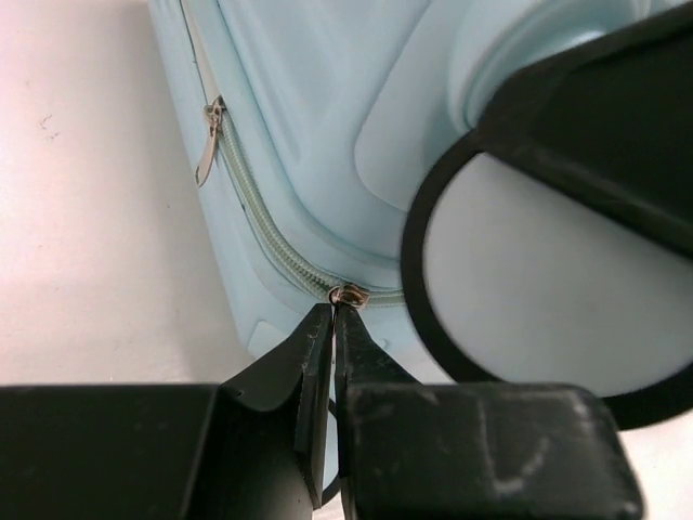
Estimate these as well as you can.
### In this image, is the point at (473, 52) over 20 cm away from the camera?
no

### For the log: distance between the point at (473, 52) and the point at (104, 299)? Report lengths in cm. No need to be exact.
Approximately 22 cm.

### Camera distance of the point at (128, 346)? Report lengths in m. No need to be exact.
Its depth is about 0.22 m.

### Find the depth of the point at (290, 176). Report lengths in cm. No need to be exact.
11 cm from the camera.

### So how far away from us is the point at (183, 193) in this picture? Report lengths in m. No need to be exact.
Roughly 0.28 m.

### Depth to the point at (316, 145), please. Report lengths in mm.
I'd estimate 99 mm.

